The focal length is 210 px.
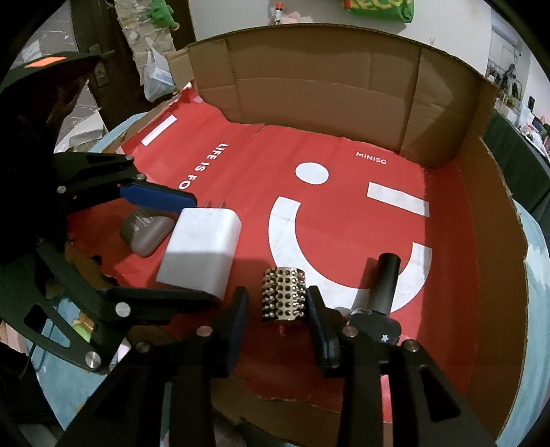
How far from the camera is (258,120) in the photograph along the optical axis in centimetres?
25.1

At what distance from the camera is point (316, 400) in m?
0.090

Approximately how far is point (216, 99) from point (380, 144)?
0.222 m

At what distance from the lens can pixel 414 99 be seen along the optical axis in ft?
0.454

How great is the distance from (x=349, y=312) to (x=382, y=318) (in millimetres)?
26

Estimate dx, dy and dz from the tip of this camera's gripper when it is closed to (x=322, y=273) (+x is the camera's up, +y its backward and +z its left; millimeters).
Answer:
(13, -7, -30)

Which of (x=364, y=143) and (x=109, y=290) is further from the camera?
(x=364, y=143)

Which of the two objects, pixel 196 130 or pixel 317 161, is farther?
pixel 196 130

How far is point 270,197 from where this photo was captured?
176mm

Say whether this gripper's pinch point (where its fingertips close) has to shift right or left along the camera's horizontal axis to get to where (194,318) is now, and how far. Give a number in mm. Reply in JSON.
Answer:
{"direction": "left", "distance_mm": 54}

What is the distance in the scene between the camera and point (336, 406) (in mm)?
86

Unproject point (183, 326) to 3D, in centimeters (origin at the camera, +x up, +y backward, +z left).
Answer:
(-5.8, -12.0, 6.0)

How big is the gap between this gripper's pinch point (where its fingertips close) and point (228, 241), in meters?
0.046

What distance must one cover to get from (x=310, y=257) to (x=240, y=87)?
227mm

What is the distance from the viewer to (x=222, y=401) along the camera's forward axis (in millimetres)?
78

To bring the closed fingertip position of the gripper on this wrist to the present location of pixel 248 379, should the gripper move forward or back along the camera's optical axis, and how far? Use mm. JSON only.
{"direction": "back", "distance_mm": 31}

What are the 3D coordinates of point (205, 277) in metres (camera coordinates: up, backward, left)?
(-0.022, -0.114, 0.040)

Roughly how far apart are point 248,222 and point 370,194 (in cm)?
11.0

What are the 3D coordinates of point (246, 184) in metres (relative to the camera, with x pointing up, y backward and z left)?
(0.050, -0.188, 0.026)

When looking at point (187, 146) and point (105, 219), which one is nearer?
point (105, 219)

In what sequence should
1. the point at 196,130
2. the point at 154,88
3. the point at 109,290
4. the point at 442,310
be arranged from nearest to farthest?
the point at 109,290, the point at 442,310, the point at 196,130, the point at 154,88

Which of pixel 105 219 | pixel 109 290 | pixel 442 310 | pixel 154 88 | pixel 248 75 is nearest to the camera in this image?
pixel 109 290

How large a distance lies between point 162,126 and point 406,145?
0.293 metres

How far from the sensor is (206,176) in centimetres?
20.3

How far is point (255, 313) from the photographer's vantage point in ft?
0.409

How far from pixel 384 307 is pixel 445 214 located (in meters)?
0.119

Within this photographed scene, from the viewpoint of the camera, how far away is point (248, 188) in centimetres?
18.5
